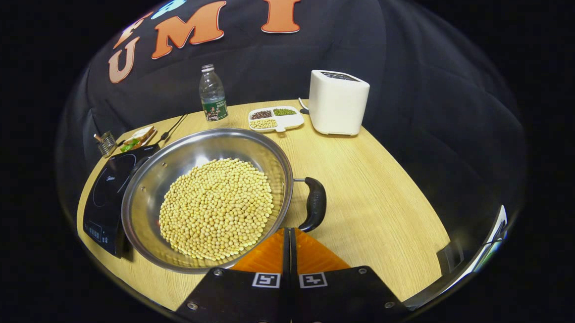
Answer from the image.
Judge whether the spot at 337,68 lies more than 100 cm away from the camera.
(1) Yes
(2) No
2
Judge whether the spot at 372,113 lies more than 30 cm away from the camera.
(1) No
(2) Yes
2
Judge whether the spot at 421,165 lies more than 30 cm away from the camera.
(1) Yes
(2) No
1
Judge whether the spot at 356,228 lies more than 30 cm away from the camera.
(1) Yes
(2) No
2
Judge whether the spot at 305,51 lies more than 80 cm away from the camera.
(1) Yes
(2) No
2
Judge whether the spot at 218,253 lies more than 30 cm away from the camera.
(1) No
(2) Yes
1
